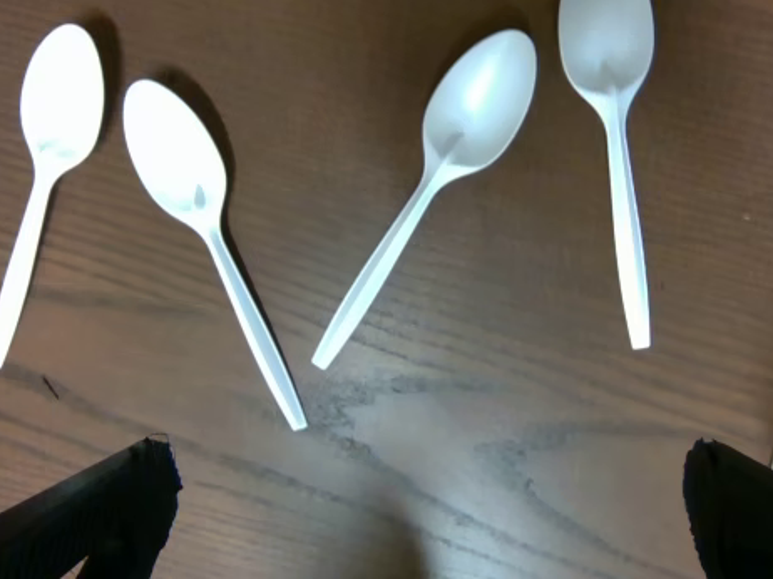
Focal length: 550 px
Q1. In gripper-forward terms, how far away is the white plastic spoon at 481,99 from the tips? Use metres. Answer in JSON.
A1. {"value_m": 0.160}

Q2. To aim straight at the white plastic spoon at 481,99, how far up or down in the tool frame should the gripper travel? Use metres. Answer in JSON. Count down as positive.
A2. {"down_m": -0.040}

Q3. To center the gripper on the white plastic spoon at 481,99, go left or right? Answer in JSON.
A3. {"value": "right"}

